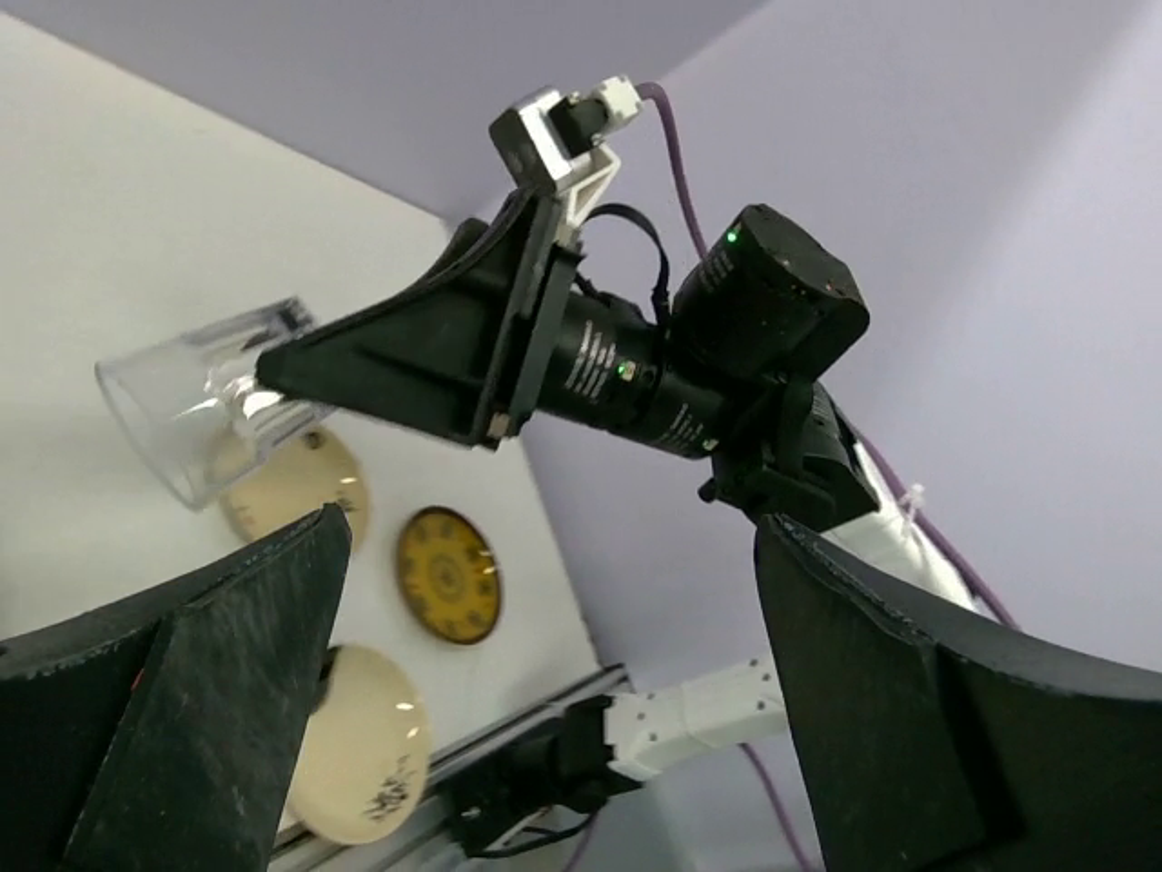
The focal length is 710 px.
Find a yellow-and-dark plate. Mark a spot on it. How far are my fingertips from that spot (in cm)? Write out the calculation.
Where the fingertips would meet: at (550, 525), depth ≈ 14.9 cm
Yellow-and-dark plate: at (445, 564), depth ≈ 76.2 cm
Ahead = object depth - fingertip depth = 76.2 - 14.9 = 61.3 cm
Right of the fingertips ≈ -13.6 cm
Down from the fingertips ≈ 11.4 cm
Straight-line distance = √(ahead² + right² + down²) = √(61.3² + (-13.6)² + 11.4²) = 63.8 cm
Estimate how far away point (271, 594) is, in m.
0.112
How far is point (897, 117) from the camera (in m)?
0.829
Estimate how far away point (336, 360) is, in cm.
25.5
